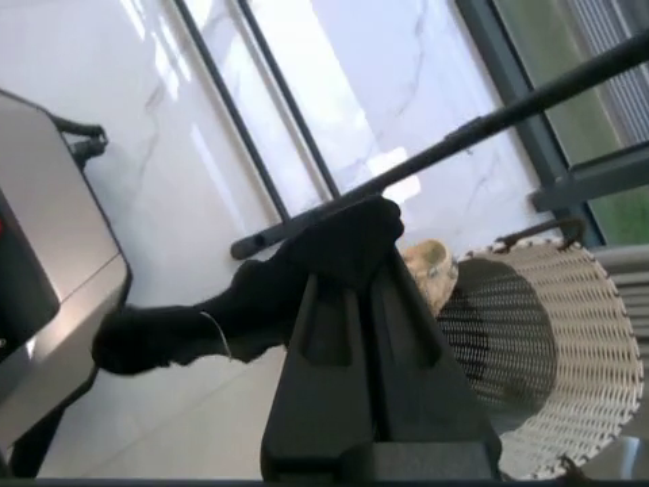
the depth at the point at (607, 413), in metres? Looks like 0.720 m.
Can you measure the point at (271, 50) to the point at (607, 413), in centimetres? Close to 102.0 cm.
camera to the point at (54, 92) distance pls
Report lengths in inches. Depth: 32.2 in.
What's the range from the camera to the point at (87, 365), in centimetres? Somewhere near 55.9 cm.
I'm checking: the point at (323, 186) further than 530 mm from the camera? Yep
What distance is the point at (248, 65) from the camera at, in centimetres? Around 101.9 cm.
